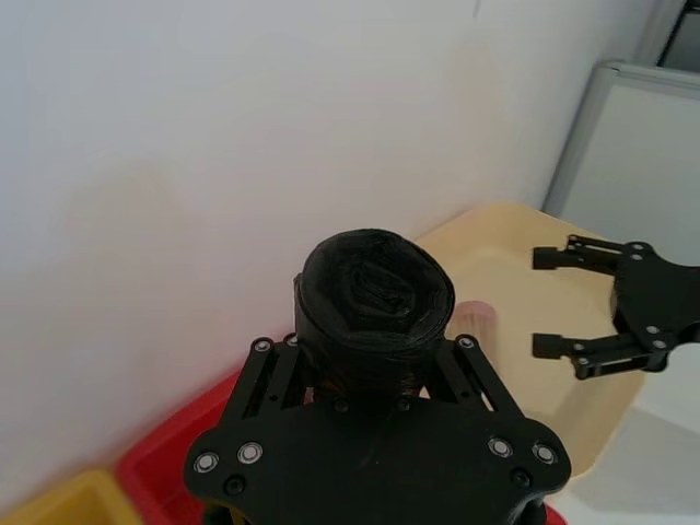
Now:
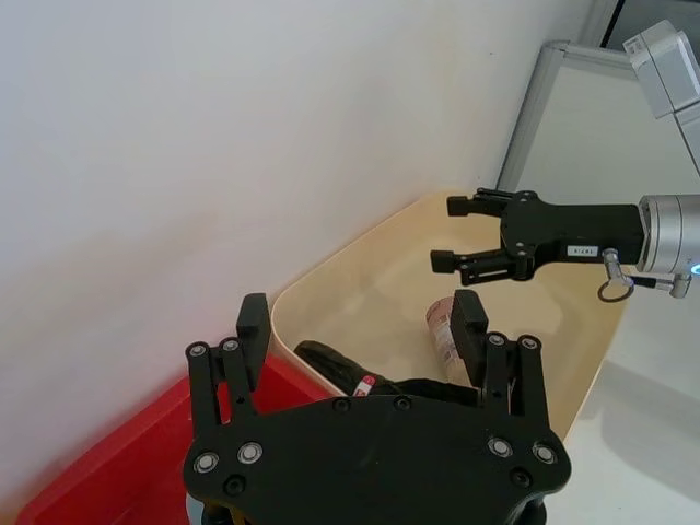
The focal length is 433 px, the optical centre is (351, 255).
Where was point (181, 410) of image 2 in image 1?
hidden
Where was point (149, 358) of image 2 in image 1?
[228, 337]
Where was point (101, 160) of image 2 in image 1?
[209, 162]
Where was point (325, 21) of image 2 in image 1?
[394, 46]
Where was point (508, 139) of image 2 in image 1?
[558, 155]
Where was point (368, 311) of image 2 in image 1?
hidden
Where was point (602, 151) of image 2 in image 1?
[655, 168]
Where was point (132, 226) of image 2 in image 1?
[227, 220]
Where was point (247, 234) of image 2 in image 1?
[316, 233]
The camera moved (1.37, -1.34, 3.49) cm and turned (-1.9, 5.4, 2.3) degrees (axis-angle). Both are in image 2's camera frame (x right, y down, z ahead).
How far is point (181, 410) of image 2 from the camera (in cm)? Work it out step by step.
In image 1: hidden, so can't triangulate
Depth by eye ≈ 30.0 cm
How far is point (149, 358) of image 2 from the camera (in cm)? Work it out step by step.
In image 1: (228, 337)
Lens distortion: small
With the camera's turn undone = (228, 337) rotated by (1.9, -5.4, -2.3) degrees = (187, 330)
Shift in x = 187 − 149 = 38 px
Pixels from centre = 187 − 351 = -164 px
Depth = (focal length × move right − pixels from centre × move ahead) / shift = (433 × 1.37 − (-164) × 3.49) / 38 = (593.21 − (-572.36)) / 38 = 1165.57 / 38 = 30.7 cm
